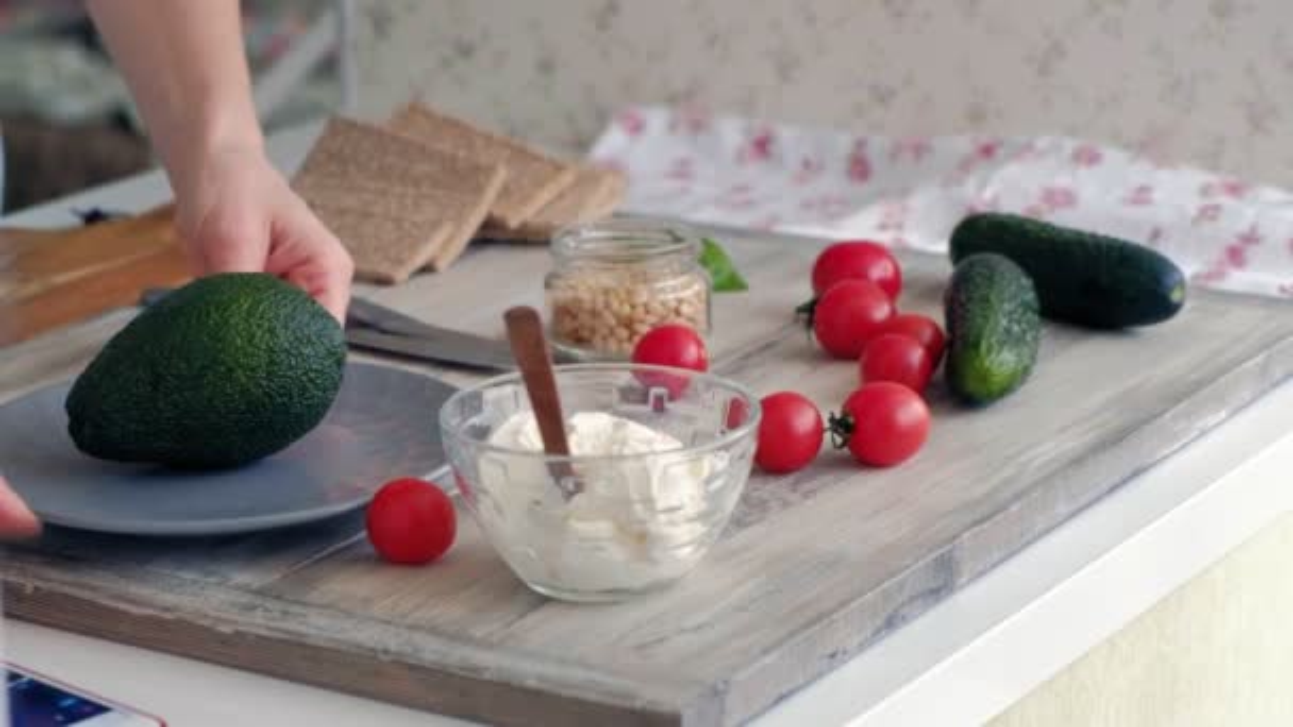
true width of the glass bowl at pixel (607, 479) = 11 cm
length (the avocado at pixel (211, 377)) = 11 cm
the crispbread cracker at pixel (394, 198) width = 10 cm
